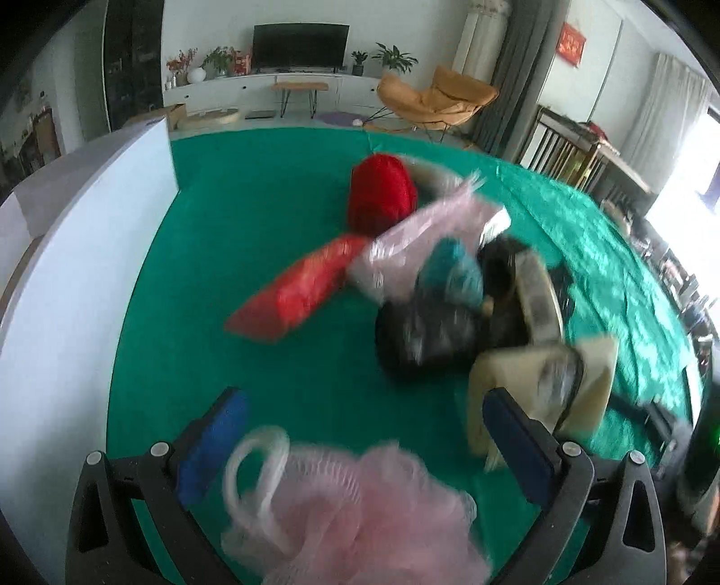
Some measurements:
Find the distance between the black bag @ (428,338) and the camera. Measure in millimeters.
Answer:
about 147 millimeters
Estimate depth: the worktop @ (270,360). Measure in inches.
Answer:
about 6.4 inches
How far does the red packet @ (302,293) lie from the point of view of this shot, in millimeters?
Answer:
about 157 millimeters
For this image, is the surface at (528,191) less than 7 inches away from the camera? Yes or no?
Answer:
no
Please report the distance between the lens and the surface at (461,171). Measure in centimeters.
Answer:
about 38.9 centimeters
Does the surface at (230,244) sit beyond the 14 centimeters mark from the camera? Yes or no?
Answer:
yes
